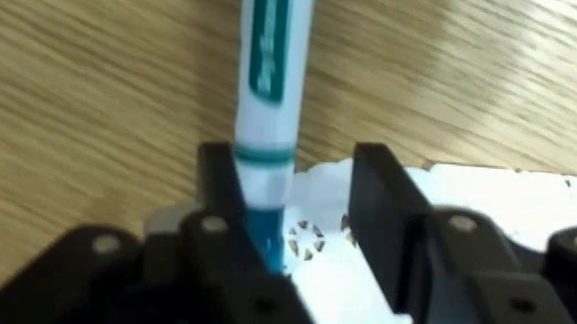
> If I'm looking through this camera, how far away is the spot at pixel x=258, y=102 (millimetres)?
201 mm.
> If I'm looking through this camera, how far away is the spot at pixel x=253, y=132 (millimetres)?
204 mm.
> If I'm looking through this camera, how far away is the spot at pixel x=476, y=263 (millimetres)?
123 mm.
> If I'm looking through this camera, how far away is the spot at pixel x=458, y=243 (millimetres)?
129 mm.
